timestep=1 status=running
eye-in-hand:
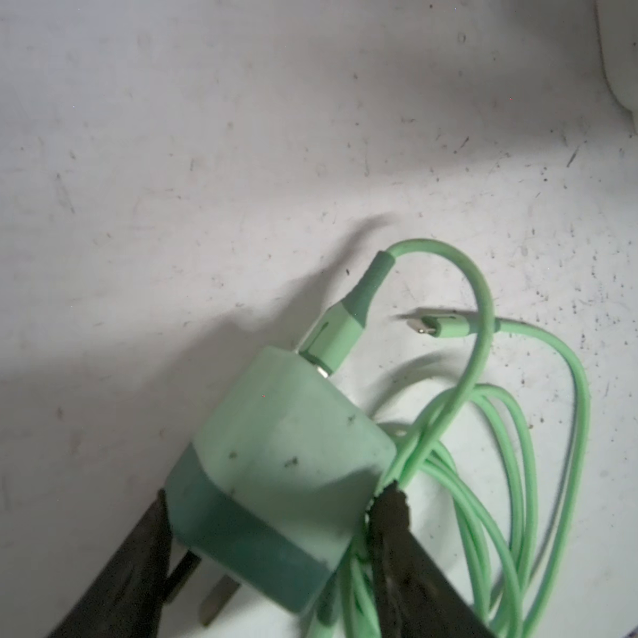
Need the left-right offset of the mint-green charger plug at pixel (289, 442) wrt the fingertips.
0.6 cm to the right to line up with the mint-green charger plug at pixel (289, 442).
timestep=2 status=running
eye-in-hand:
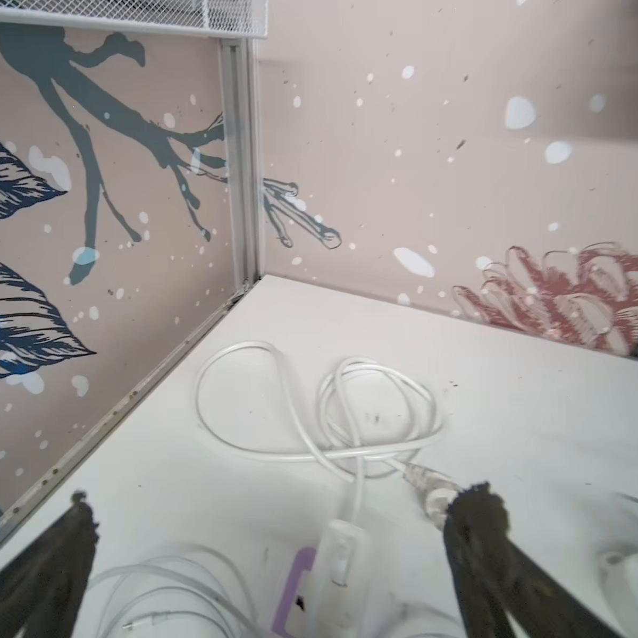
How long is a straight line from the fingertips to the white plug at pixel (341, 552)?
The gap is 11.8 cm.
